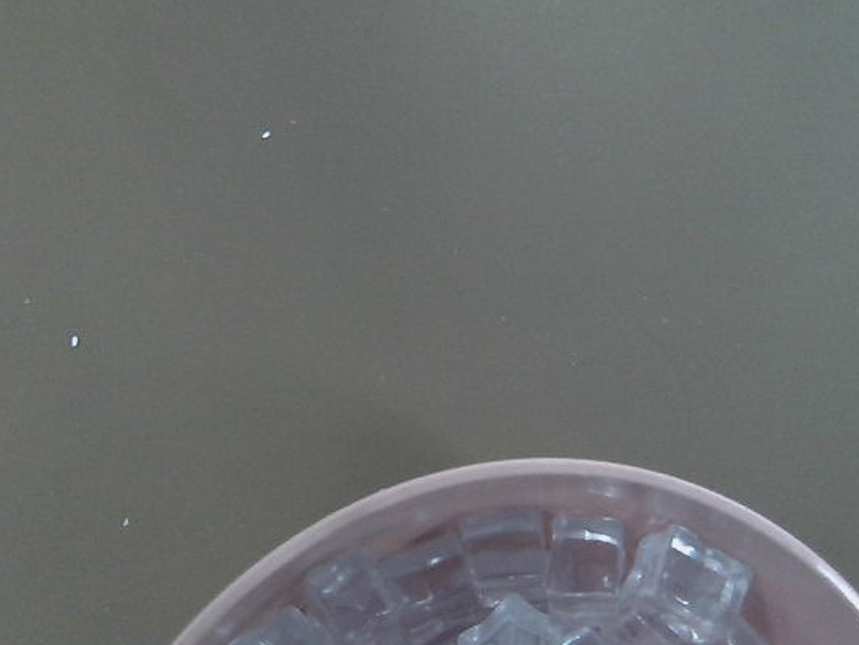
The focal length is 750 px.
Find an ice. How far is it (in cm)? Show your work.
Pixel: (504, 543)
Edges: (499, 510), (510, 592)
Size in the image = √((510 − 499)² + (592 − 510)²) = 83 px
Physical size ≈ 2.3 cm
Distance from the camera = focal length × physical size ÷ size in the image = 750 × 2.3 ÷ 83 = 20.8 cm
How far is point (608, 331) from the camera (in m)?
0.270
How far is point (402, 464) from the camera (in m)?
0.253
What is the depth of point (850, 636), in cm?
18.0
